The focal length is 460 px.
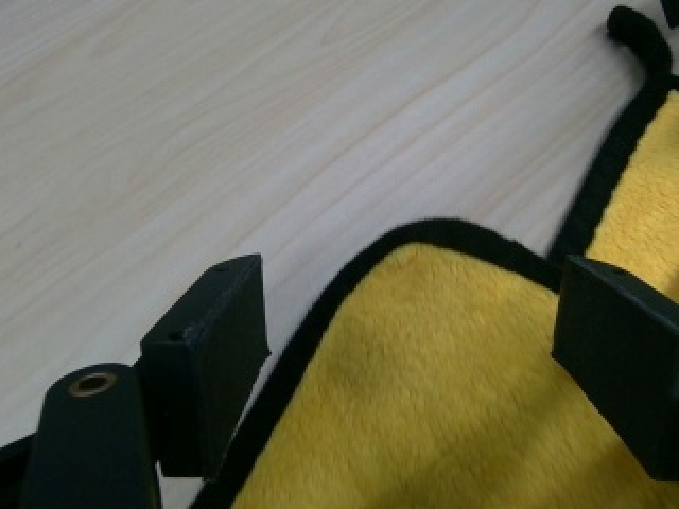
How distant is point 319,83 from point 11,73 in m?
0.132

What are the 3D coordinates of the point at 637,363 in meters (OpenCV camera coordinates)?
(0.048, 0.017, 0.070)

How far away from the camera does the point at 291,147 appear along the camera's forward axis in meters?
0.172

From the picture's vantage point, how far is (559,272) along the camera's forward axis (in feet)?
0.398

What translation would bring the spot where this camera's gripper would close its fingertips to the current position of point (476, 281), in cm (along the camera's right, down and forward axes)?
(1.8, -0.1, 0.5)

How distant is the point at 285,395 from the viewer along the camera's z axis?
12.4 centimetres

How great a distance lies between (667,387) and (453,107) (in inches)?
5.29

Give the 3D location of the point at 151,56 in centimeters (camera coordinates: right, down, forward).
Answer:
(-8.0, -8.5, 20.3)

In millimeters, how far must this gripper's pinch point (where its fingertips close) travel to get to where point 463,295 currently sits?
15

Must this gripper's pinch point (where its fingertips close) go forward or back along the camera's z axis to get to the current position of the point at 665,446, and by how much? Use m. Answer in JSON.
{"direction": "back", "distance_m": 0.048}

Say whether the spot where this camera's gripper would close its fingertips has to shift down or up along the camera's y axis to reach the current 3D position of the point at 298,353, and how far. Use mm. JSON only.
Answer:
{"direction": "down", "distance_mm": 20}

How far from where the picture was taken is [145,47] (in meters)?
0.206

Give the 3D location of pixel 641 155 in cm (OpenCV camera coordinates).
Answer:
(10.6, -3.4, 15.3)

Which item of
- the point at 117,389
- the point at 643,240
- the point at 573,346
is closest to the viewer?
the point at 117,389

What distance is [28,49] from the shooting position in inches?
8.32

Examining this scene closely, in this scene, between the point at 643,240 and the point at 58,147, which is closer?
the point at 643,240

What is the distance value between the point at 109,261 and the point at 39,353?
0.033 meters

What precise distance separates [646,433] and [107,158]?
7.24 inches

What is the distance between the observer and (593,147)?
160 mm

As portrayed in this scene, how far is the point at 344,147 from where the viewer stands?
170 millimetres

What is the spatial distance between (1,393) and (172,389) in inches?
3.98

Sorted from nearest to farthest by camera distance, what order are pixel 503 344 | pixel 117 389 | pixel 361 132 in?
1. pixel 117 389
2. pixel 503 344
3. pixel 361 132

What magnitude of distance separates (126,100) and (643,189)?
0.197 meters

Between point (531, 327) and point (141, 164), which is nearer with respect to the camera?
point (531, 327)

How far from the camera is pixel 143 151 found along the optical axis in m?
0.177

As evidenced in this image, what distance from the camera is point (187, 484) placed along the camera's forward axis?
0.117 meters

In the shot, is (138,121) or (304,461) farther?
(138,121)
